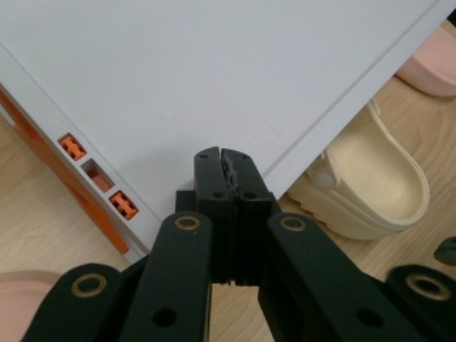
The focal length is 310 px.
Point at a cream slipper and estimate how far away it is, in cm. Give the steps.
Position in the image: (372, 180)
Opposite edges: (331, 228), (404, 149)
Size in the image = √((404 - 331)² + (228 - 149)²) = 108 px
True size ≈ 9.3 cm
Depth = focal length · true size / size in the image = 310 · 9.3 / 108 = 26.7 cm
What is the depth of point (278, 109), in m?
0.128
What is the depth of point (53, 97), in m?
0.110
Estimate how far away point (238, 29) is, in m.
0.137
